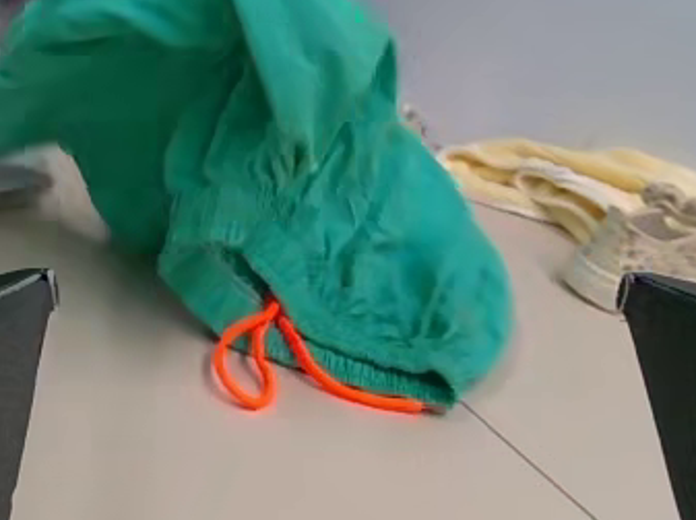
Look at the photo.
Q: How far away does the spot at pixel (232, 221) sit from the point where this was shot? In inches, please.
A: About 14.1 in.
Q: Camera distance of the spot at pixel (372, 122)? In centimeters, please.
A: About 37.7 cm.
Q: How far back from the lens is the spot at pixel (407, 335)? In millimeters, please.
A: About 411 mm.
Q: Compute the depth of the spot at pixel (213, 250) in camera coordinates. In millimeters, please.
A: About 373 mm.
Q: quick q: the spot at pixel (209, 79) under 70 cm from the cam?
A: Yep.
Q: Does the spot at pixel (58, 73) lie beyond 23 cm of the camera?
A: Yep.
